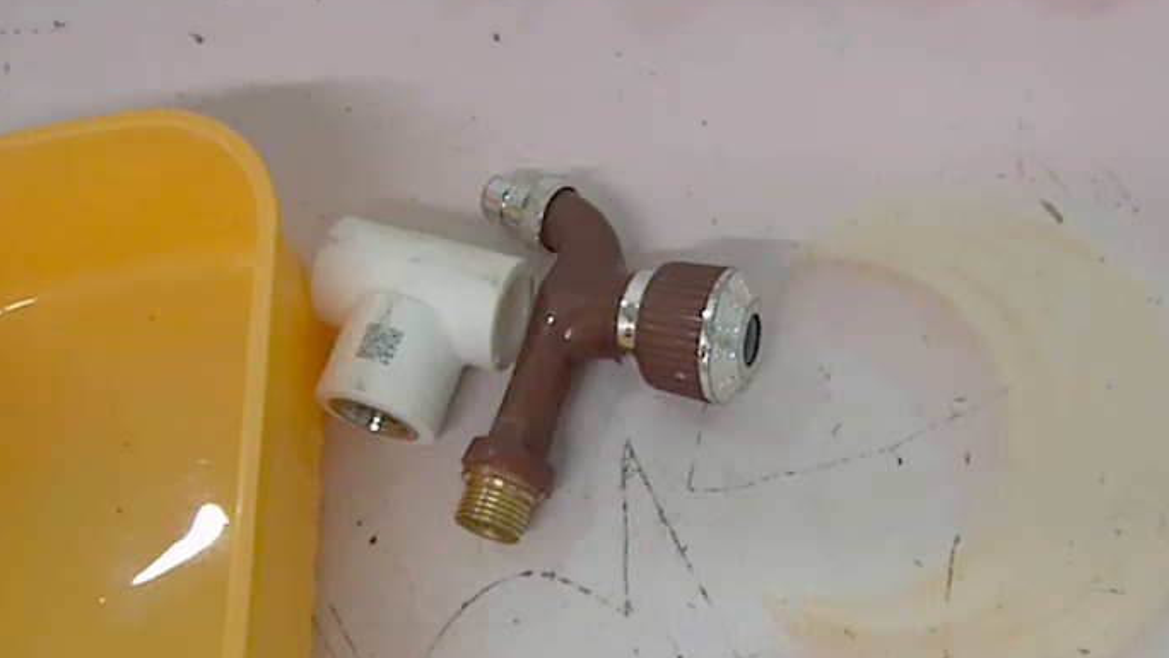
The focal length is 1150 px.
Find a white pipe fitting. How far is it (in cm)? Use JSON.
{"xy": [426, 301], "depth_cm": 34.6}
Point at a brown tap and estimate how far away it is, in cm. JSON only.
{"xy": [677, 317], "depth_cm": 33.0}
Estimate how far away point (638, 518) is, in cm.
34.6
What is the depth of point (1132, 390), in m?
0.347
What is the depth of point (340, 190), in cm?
40.9
